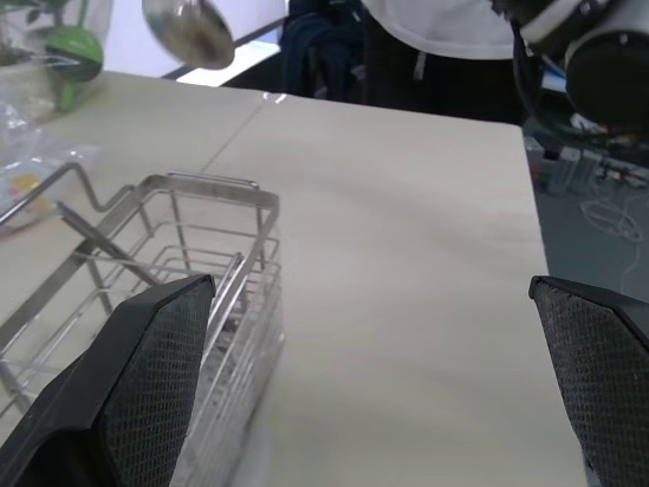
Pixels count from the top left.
Q1. What is the depth value of the spot at pixel x=98, y=235?
a. 104.9 cm b. 49.6 cm c. 23.5 cm
A1. c

Q2. Tell me how far into the scene the spot at pixel x=526, y=36 sits, measured from the camera.
a. 18.5 cm b. 28.8 cm c. 69.8 cm d. 44.9 cm
A2. b

Q3. Depth check: which is nearer the camera, the spot at pixel x=599, y=298 or the spot at pixel x=185, y=176?
a. the spot at pixel x=599, y=298 b. the spot at pixel x=185, y=176
A3. a

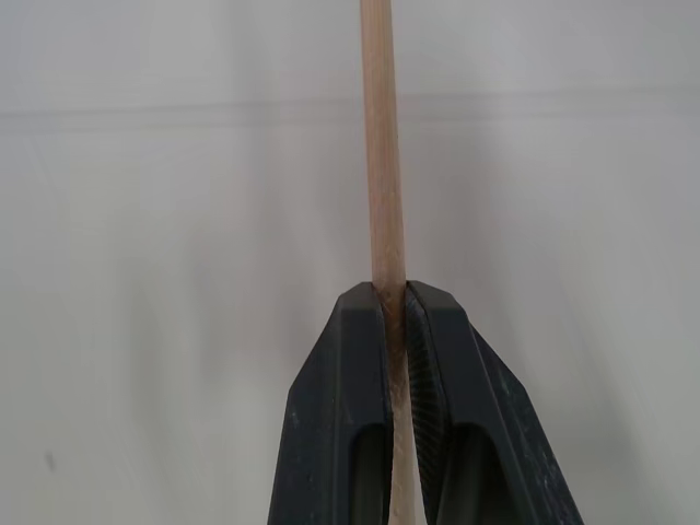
Q4. What is the depth value of the spot at pixel x=159, y=269?
a. 13.2 cm b. 6.3 cm
A4. a

Q5. Tell me how far into the scene the spot at pixel x=461, y=328 sits, measured from the camera.
a. 3.7 cm b. 14.5 cm c. 28.8 cm d. 7.3 cm
A5. d

Q6. Depth check: which is nearer the camera, the spot at pixel x=572, y=275 or the spot at pixel x=264, y=62?
a. the spot at pixel x=572, y=275 b. the spot at pixel x=264, y=62
A6. a

